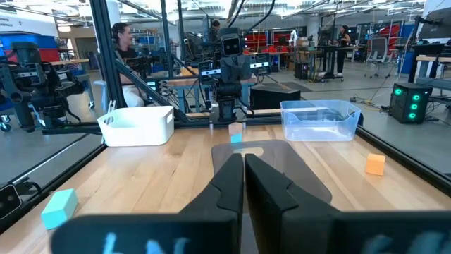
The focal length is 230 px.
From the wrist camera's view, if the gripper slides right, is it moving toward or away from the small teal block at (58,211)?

away from

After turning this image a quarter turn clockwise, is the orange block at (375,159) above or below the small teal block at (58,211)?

below

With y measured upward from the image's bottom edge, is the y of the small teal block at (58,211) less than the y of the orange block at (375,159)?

yes

